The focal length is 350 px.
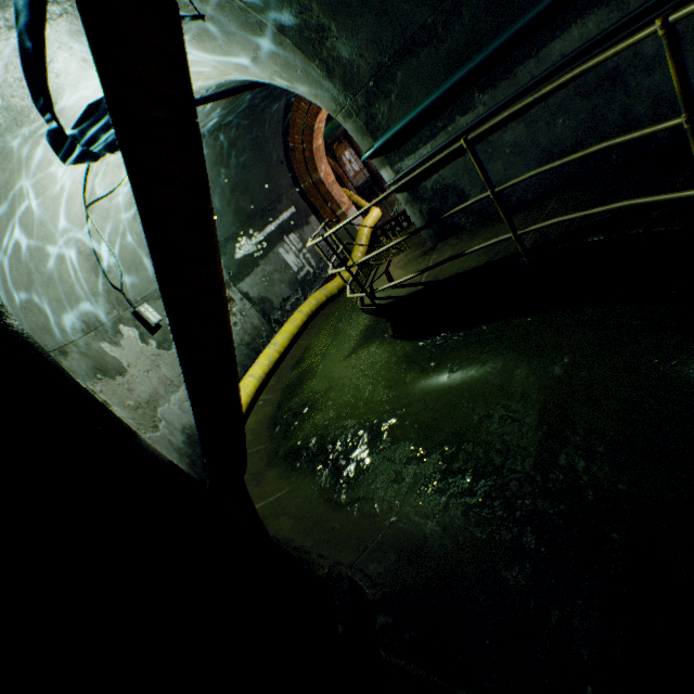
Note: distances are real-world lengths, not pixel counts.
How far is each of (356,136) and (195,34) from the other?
2064mm

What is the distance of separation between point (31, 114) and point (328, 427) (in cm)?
484

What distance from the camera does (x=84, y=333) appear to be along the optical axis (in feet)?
16.0

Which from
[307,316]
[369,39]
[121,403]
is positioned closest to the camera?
[369,39]

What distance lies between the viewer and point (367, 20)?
365 centimetres

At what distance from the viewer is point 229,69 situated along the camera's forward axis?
13.9 ft

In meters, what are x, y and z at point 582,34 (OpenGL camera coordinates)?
(2.10, 2.78, -3.09)

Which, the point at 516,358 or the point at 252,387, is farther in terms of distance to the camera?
the point at 252,387

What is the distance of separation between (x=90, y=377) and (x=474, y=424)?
15.4 ft

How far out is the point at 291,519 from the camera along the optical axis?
3725mm

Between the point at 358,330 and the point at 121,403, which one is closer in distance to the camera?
the point at 121,403

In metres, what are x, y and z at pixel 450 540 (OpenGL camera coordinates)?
(0.78, -1.45, -2.60)

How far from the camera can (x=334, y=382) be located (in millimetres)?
6441

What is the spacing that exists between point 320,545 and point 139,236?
19.8 ft

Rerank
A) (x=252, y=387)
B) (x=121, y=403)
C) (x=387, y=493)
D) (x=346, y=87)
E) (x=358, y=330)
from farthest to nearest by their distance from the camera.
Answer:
(x=358, y=330), (x=252, y=387), (x=121, y=403), (x=346, y=87), (x=387, y=493)

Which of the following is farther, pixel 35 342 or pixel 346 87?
pixel 346 87

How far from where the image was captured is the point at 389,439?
4.24 meters

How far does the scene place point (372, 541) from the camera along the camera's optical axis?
2879mm

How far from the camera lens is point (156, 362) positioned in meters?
5.95

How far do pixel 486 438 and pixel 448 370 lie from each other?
4.29 ft

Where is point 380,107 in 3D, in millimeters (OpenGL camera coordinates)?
(413, 2988, -4336)

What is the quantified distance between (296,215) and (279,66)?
6253 millimetres

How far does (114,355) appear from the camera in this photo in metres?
5.22
